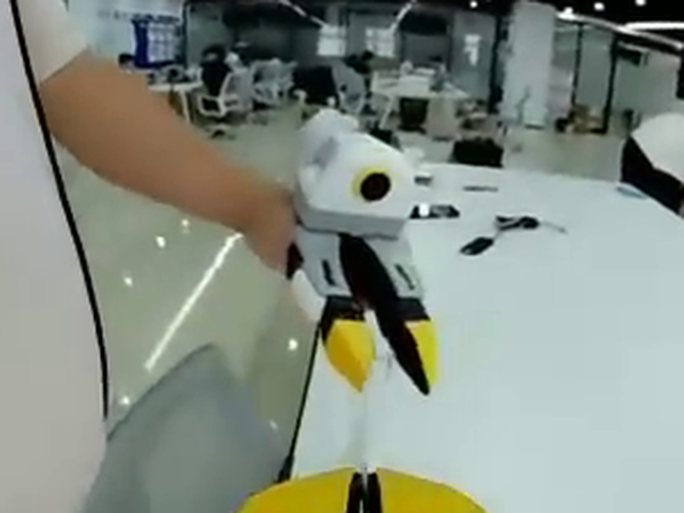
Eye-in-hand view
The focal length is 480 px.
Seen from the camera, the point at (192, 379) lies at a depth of 17 in.
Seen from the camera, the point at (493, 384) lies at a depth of 25 in.
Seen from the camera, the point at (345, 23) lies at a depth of 233 in.
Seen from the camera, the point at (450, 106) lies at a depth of 217 in.
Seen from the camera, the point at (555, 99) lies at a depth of 235 in.
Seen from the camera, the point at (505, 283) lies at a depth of 36 in.
